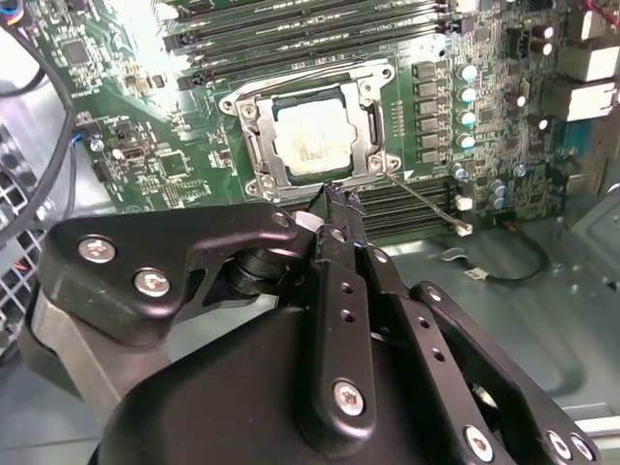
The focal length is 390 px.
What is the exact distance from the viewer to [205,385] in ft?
0.199

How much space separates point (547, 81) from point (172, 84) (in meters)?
0.217

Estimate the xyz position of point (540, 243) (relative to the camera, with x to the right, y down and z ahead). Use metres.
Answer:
(0.151, 0.008, 0.249)

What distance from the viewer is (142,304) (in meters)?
0.065

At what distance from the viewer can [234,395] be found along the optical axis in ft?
0.201

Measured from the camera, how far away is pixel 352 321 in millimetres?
83

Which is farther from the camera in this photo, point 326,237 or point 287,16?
point 287,16

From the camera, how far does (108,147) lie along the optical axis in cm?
24.0

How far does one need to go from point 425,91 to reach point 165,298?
0.652ft

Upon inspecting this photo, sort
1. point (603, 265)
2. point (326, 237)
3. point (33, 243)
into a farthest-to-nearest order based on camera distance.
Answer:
1. point (33, 243)
2. point (603, 265)
3. point (326, 237)

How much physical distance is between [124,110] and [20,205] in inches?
4.22

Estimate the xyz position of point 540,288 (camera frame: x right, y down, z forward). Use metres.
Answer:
(0.135, 0.033, 0.222)

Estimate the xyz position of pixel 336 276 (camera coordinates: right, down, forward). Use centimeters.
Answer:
(0.7, 1.1, 9.5)

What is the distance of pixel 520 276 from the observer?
0.231 m

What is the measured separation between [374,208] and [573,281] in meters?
0.124

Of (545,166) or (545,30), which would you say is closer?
(545,30)

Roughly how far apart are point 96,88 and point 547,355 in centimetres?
28.2

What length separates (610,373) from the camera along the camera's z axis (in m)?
0.170

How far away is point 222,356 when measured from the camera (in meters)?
0.067

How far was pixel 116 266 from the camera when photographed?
2.70 inches

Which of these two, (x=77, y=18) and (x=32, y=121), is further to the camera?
(x=32, y=121)

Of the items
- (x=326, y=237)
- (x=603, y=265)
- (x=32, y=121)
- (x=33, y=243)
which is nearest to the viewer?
(x=326, y=237)

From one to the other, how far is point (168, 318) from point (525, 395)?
0.080m
